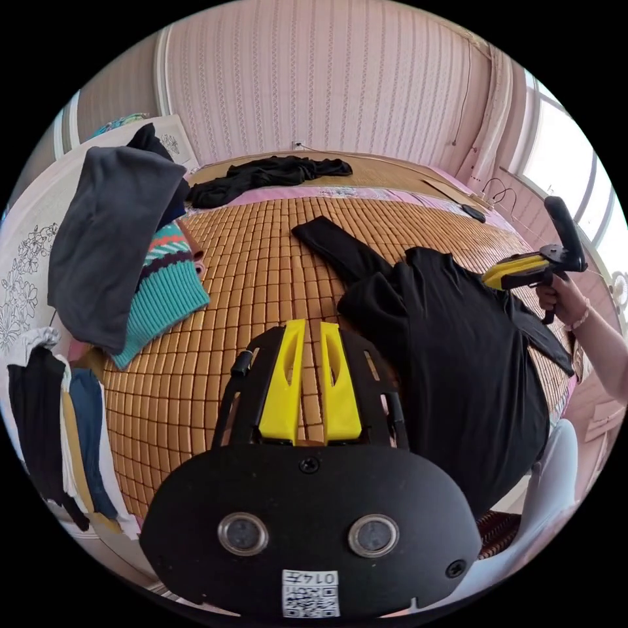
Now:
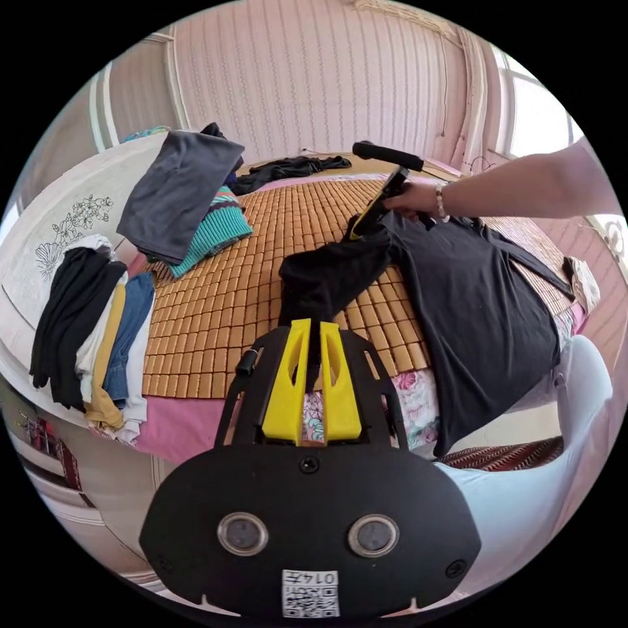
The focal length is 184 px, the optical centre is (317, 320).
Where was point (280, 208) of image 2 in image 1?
[254, 247]
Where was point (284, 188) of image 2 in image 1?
[264, 204]
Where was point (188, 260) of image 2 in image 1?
[128, 348]
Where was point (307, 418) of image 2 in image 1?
hidden
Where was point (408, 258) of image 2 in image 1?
[426, 387]
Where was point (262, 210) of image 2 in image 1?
[230, 246]
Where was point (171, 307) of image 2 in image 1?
[124, 414]
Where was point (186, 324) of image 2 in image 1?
[145, 452]
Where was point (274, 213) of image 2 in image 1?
[244, 257]
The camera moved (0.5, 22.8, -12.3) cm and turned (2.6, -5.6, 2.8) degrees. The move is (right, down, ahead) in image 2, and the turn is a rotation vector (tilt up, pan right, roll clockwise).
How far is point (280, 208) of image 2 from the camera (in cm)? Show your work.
Same point in image 1: (254, 247)
Lens distortion: too large to triangulate
Depth by eye ≈ 55.0 cm
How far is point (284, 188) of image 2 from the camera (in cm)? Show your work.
Same point in image 1: (264, 204)
Lens distortion: too large to triangulate
Depth by eye ≈ 69.2 cm
